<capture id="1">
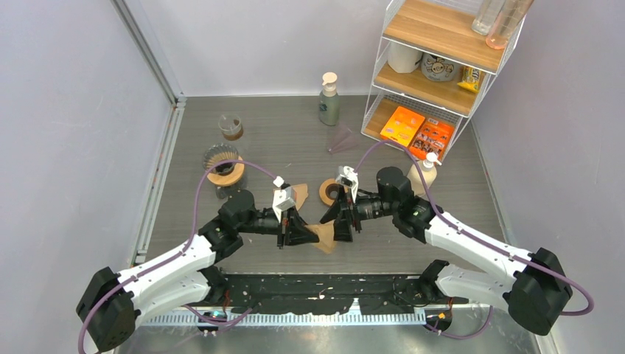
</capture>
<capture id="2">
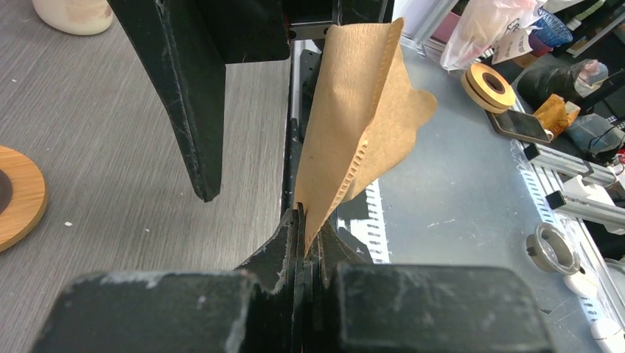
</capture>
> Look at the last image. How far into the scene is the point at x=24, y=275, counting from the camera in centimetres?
around 24.4 centimeters
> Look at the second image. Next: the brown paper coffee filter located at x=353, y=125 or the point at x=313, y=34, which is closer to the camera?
the brown paper coffee filter located at x=353, y=125
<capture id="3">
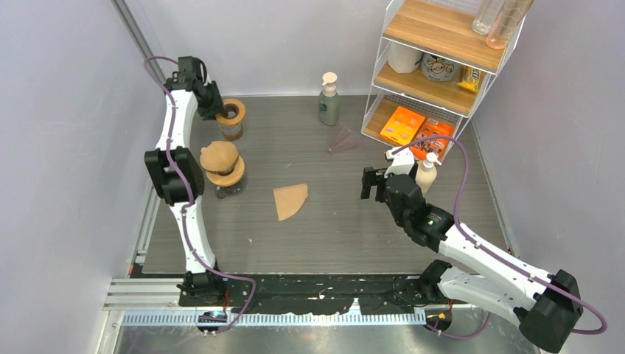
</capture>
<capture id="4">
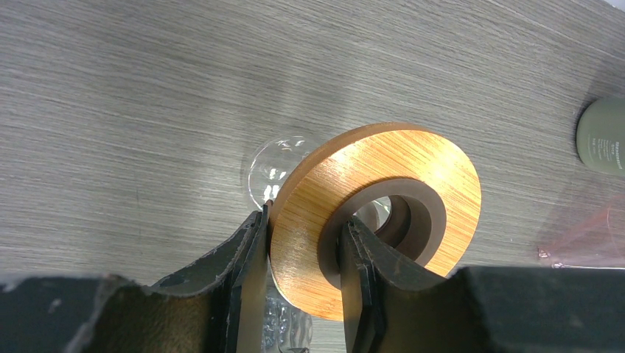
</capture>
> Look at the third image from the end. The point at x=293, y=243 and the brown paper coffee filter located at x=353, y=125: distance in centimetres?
around 4.3 centimeters
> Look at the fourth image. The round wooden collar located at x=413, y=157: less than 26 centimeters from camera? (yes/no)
yes
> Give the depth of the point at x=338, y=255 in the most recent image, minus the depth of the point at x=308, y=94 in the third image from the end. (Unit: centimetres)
-33.6 centimeters
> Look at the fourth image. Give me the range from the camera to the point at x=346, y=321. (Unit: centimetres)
around 11.4 centimeters
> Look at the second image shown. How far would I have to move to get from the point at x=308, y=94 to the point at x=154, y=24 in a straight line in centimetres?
around 37.2 centimeters
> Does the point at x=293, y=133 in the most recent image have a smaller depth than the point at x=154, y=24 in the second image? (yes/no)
no
